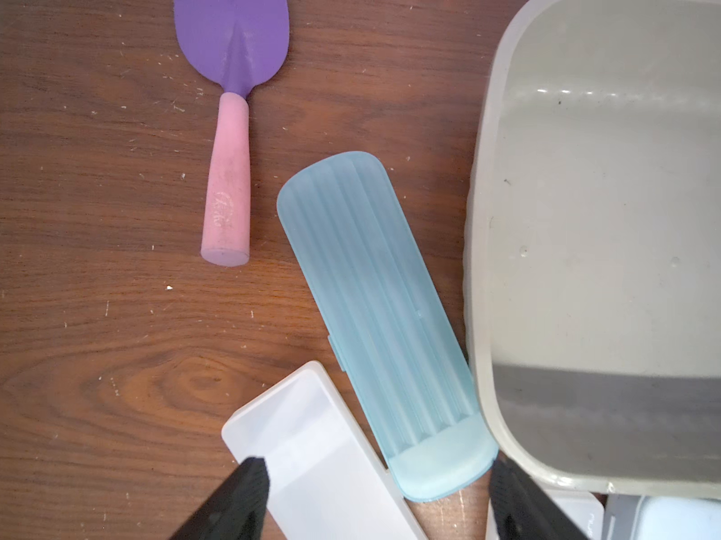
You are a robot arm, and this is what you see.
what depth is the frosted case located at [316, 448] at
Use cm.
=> Around 19.5 cm
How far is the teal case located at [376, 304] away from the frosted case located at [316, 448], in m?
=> Around 0.096 m
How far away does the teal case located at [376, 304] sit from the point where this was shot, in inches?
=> Around 8.1 in
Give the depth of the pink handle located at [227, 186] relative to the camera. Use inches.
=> Around 7.6 in
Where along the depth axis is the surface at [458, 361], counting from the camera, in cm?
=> Around 20.0 cm
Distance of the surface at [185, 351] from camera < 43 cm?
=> Yes
